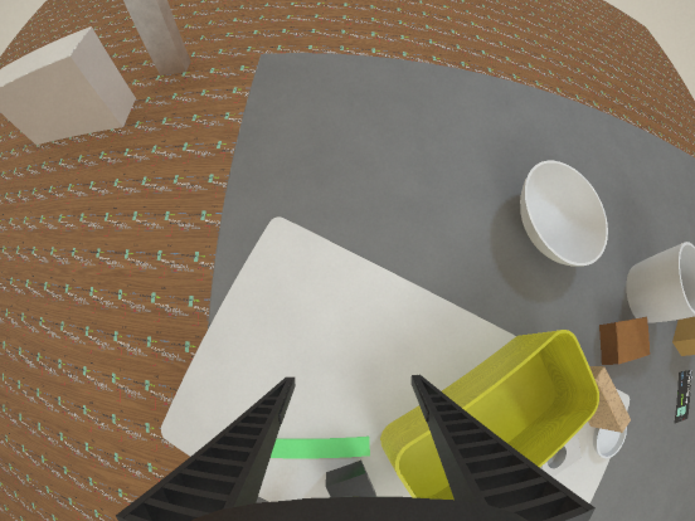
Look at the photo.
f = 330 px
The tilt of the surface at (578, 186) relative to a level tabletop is 70 degrees.
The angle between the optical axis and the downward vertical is 16 degrees.
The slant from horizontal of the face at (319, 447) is 0 degrees.
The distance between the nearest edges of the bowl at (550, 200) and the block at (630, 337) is 84 millimetres.
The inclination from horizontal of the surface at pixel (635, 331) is 0 degrees.
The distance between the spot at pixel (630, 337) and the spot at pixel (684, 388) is 239 millimetres.
